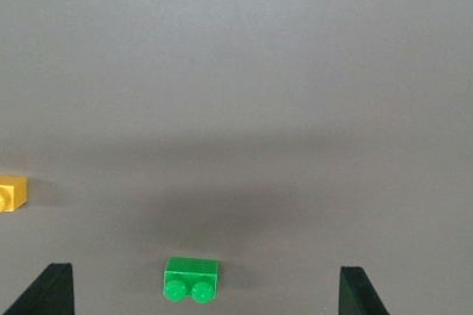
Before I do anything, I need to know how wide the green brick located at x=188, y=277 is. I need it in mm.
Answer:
~61 mm
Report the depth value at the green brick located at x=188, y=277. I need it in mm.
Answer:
~530 mm
